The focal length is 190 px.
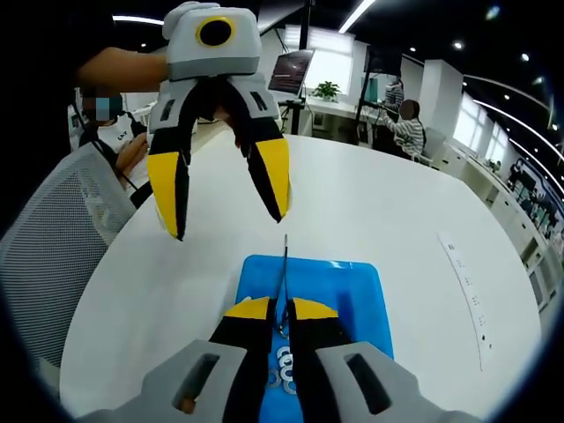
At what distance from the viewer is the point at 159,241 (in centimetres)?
21.7

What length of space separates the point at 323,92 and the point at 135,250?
3.07 m

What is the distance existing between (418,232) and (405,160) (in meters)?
0.47

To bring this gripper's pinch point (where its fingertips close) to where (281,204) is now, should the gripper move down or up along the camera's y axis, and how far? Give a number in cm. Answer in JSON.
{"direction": "up", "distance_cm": 6.8}

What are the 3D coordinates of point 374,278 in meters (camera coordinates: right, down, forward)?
(0.083, 0.057, 0.150)

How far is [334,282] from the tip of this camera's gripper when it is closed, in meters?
0.07

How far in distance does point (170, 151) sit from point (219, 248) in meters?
0.16

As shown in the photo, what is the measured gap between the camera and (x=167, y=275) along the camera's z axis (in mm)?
182

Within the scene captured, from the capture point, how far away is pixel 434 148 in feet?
4.80

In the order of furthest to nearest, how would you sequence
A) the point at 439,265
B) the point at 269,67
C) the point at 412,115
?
the point at 269,67 > the point at 412,115 > the point at 439,265

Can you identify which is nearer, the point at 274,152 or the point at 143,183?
the point at 274,152

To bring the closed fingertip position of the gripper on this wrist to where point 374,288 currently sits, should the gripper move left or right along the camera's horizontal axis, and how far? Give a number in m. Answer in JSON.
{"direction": "right", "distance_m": 0.077}

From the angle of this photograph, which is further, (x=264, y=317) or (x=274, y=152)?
(x=274, y=152)

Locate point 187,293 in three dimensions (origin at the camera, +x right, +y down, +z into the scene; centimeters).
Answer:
(-10.4, 8.5, 17.0)

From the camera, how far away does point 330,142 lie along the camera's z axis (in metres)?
0.61

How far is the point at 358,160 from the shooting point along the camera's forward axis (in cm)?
50.4

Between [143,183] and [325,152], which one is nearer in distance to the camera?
[325,152]

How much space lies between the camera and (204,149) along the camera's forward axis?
47.3 cm

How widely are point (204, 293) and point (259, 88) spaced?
202 millimetres

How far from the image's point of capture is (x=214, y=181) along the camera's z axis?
0.35m

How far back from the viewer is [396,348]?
134 millimetres

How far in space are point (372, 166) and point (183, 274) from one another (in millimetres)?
527

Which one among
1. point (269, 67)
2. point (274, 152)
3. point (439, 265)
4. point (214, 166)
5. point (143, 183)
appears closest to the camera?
point (274, 152)

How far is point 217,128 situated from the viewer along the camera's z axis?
327.2 centimetres

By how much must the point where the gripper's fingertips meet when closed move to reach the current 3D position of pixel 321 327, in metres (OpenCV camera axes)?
(0.013, -0.010, -0.052)

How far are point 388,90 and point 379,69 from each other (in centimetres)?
26.5

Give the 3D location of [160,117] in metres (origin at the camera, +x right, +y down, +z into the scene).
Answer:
(-0.082, -0.065, 0.092)
